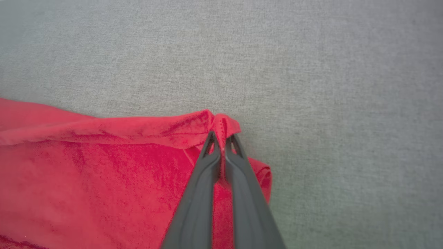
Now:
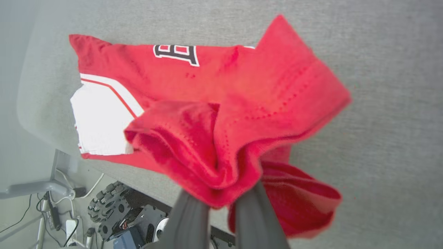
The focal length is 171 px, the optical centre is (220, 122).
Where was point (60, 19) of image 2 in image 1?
out of view
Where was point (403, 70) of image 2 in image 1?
[297, 194]
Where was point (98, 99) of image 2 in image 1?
out of view
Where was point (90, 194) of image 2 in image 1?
out of view
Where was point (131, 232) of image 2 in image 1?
out of view
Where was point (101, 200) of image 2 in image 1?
out of view
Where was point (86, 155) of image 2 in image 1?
out of view
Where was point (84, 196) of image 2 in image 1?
out of view
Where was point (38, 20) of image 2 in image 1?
out of view
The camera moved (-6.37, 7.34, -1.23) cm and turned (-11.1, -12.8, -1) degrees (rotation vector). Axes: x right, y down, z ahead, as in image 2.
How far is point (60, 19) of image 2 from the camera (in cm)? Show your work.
Same point in image 1: out of view, so can't triangulate
Estimated depth: about 35.9 cm
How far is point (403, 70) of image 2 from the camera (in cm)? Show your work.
Same point in image 1: (297, 194)
Lens distortion: too large to triangulate
Estimated depth: about 13.0 cm
